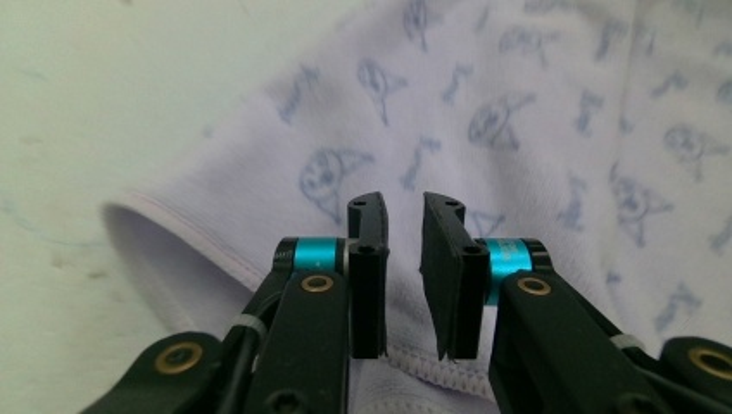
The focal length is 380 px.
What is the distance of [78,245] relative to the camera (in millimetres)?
128

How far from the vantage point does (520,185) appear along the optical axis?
14.8 centimetres

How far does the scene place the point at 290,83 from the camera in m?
0.17

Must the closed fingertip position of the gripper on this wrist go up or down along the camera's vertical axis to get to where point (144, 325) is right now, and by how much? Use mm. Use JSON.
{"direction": "down", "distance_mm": 30}

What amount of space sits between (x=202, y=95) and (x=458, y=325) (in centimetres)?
14.4

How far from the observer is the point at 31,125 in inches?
5.78

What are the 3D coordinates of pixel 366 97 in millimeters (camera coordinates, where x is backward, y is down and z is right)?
(-169, -50, 0)

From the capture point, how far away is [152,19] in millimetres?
181

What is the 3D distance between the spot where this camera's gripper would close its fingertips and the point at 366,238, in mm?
32

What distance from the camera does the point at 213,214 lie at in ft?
0.40

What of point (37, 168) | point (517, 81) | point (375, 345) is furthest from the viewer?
point (517, 81)

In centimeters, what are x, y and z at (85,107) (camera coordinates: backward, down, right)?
(-15.3, -4.1, -11.6)

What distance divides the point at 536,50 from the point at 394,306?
0.16 metres

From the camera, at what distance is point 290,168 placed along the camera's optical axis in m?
0.14

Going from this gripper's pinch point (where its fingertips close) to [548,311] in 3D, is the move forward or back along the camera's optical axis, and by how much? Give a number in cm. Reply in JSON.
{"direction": "back", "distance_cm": 5.0}

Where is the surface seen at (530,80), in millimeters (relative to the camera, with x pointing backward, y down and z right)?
(-182, -62, 80)

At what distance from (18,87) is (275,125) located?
4.23 inches

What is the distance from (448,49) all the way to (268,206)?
123mm

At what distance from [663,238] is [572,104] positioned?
7.2cm

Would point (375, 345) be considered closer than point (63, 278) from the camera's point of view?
Yes

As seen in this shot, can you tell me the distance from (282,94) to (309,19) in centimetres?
5.7

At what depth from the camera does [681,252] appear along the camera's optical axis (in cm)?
15.7

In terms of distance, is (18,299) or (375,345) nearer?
(375,345)

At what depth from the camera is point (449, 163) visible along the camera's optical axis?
0.16 metres

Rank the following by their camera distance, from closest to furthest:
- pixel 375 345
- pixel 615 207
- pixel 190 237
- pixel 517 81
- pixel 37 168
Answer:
pixel 375 345, pixel 190 237, pixel 37 168, pixel 615 207, pixel 517 81

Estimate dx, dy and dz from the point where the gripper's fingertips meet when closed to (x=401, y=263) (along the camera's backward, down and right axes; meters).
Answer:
(-0.008, 0.011, 0.002)

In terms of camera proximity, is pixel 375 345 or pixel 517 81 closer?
pixel 375 345
